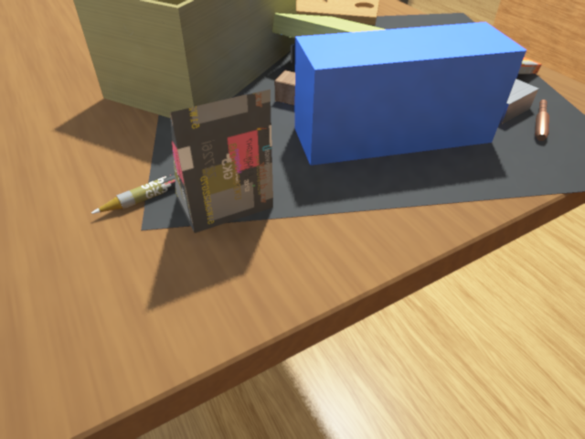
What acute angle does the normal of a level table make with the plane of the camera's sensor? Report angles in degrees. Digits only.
43
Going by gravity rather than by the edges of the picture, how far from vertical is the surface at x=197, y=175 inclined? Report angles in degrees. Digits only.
0
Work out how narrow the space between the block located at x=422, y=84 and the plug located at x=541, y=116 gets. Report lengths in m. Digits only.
0.038
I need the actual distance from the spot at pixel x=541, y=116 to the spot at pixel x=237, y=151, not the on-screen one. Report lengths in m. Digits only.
0.291
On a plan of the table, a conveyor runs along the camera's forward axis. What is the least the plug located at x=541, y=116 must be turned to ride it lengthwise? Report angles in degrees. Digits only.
23
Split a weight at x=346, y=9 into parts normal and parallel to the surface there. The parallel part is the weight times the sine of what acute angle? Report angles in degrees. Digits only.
0
